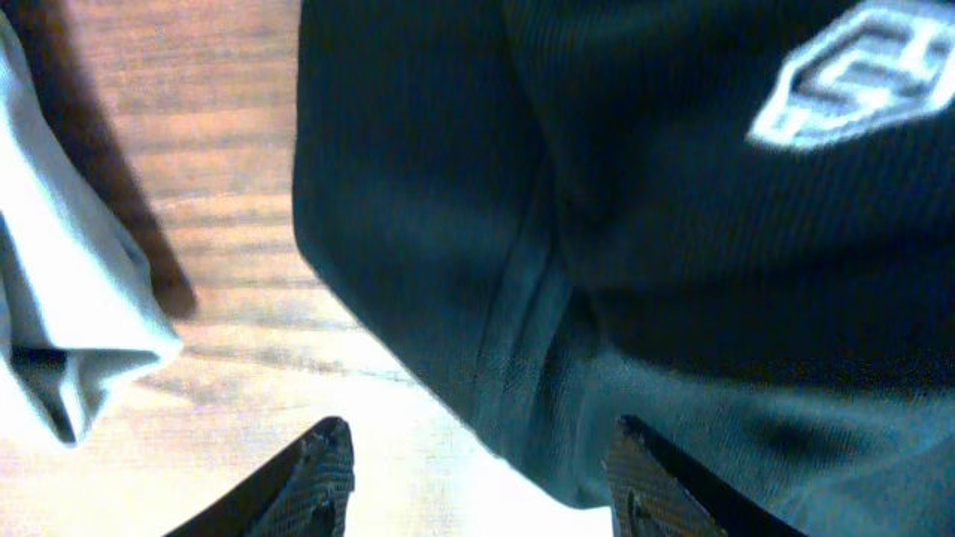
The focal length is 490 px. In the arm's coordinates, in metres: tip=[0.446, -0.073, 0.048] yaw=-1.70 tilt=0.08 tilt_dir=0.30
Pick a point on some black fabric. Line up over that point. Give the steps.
Black fabric: at (602, 263)
Where the gripper would land: (483, 319)
Gap right in the picture ≈ 0.032 m
Gap up in the picture ≈ 0.019 m
Picture right, in the arm's axes = (cos(yaw), sin(yaw)) = (cos(-1.70), sin(-1.70)) = (-0.129, -0.992)
Picture up, in the arm's axes = (-sin(yaw), cos(yaw)) = (0.992, -0.129)
Move = gap right × picture right + gap up × picture up = 0.032 × (-0.129, -0.992) + 0.019 × (0.992, -0.129) = (0.015, -0.034) m
New position = tip + move = (0.446, -0.073) + (0.015, -0.034) = (0.461, -0.107) m
Length of the move = √(0.015² + (-0.034)²) = 0.037 m
Lined up already (within 0.02 m)? 0.037 ≥ 0.02, so no
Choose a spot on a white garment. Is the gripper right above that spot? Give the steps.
White garment: at (87, 336)
Where the gripper would land: (483, 319)
Gap right in the picture ≈ -0.105 m
Gap up in the picture ≈ 0.001 m
Picture right, in the arm's axes = (cos(yaw), sin(yaw)) = (cos(-1.70), sin(-1.70)) = (-0.129, -0.992)
Picture up, in the arm's axes = (-sin(yaw), cos(yaw)) = (0.992, -0.129)
Move = gap right × picture right + gap up × picture up = -0.105 × (-0.129, -0.992) + 0.001 × (0.992, -0.129) = (0.015, 0.104) m
New position = tip + move = (0.446, -0.073) + (0.015, 0.104) = (0.461, 0.031) m
Length of the move = √(0.015² + 0.104²) = 0.105 m
Lined up (within 0.02 m)? 0.105 ≥ 0.02, so no
